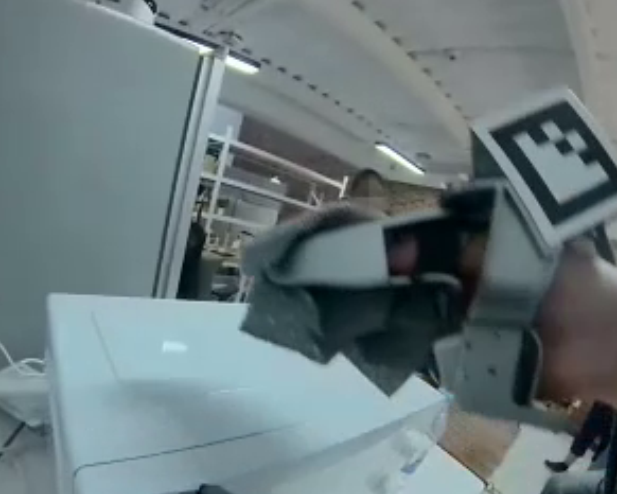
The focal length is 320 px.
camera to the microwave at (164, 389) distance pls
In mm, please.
It's roughly 204 mm from the lens.

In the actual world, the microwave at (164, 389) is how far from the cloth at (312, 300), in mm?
Roughly 132 mm.

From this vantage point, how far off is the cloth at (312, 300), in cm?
Around 18.5 cm.

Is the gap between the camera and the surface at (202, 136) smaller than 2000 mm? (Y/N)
Y.

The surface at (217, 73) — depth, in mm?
713 mm.

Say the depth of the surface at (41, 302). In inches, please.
Roughly 18.8 in from the viewpoint.

